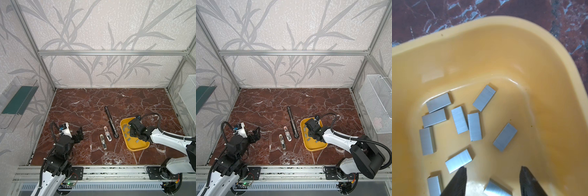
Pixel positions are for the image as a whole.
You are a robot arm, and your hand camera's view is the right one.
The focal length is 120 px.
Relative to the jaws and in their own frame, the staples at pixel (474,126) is 17 mm left, 11 mm up and 42 mm forward.
